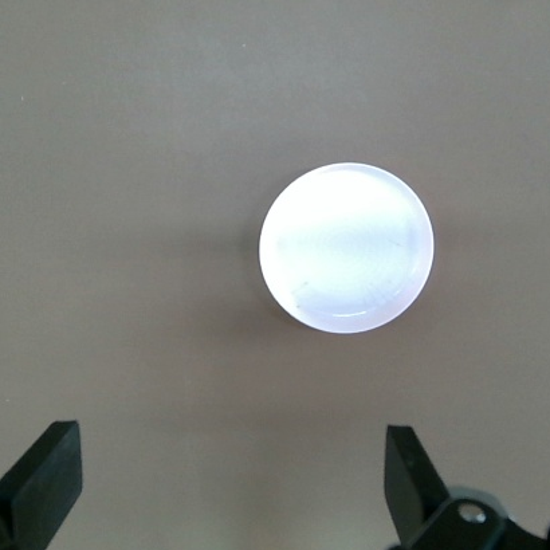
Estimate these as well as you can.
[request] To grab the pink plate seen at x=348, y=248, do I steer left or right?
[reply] right
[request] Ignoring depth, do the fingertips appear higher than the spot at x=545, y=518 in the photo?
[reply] yes
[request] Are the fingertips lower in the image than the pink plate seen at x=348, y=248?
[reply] yes
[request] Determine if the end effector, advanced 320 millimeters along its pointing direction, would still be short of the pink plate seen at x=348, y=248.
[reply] yes
